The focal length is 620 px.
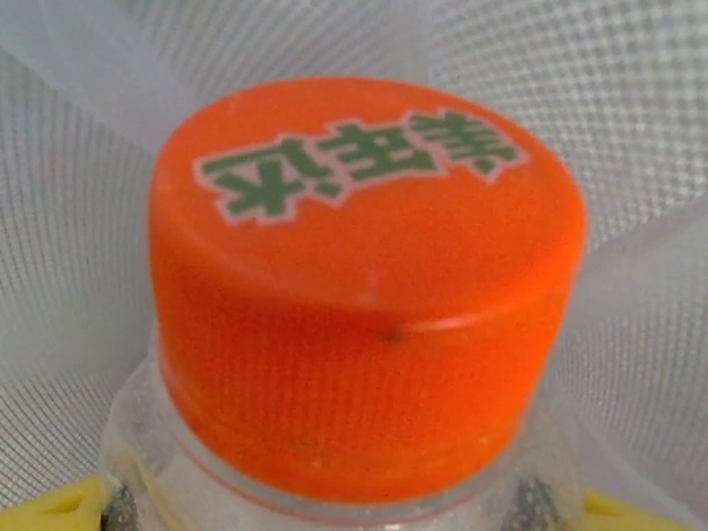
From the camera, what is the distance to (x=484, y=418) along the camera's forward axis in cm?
6.4

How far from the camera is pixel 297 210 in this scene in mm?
62

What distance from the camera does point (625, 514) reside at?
0.080m

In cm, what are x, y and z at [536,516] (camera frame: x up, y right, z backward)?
(-2.8, 2.1, -7.0)

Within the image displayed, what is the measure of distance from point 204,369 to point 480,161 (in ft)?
0.124

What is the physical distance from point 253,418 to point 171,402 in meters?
0.012

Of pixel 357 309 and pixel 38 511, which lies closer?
pixel 357 309

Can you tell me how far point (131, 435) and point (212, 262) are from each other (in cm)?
2.8

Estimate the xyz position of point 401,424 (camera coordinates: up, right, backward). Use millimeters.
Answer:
(-16, 5, -61)

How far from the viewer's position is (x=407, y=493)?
0.212 ft

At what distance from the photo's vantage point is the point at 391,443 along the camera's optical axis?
0.062m

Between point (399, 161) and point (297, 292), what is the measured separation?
2.3cm

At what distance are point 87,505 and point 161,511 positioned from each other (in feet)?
0.060

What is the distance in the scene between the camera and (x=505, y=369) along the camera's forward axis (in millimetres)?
61

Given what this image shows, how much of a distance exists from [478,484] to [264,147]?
45mm

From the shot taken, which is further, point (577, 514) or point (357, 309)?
point (577, 514)

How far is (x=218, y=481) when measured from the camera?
6.6 centimetres

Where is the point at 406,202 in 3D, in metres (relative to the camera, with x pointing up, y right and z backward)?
(0.006, 0.005, -0.065)

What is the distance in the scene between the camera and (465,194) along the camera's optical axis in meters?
0.066

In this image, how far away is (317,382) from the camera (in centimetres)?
5.8
